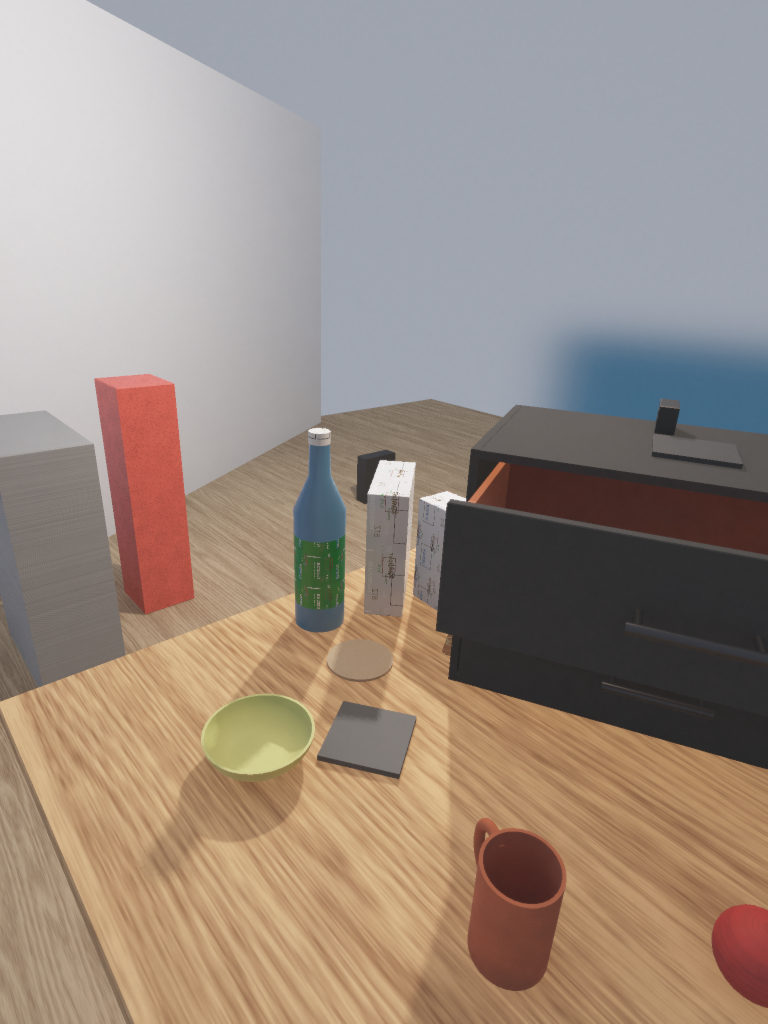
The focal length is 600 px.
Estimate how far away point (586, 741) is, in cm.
71.0
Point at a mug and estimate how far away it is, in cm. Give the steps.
Pixel: (505, 923)
Edge pixels: (472, 902), (559, 908)
Size in the image = sqrt((559 - 472)^2 + (908 - 902)^2) = 87 px
Real size ≈ 6.6 cm
Distance = focal length * real size / size in the image = 600 * 6.6 / 87 = 45.5 cm
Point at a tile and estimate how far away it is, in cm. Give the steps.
Pixel: (368, 739)
Edge pixels: (330, 729), (408, 747)
Size in the image = sqrt((408 - 330)^2 + (747 - 729)^2) = 80 px
Real size ≈ 9.3 cm
Distance = focal length * real size / size in the image = 600 * 9.3 / 80 = 69.8 cm
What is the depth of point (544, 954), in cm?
45.3
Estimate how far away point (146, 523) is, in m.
2.49
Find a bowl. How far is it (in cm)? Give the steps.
Pixel: (258, 737)
Edge pixels: (201, 738), (312, 738)
Size in the image = 312 - 201 = 111 px
Real size ≈ 12.1 cm
Distance = focal length * real size / size in the image = 600 * 12.1 / 111 = 65.4 cm
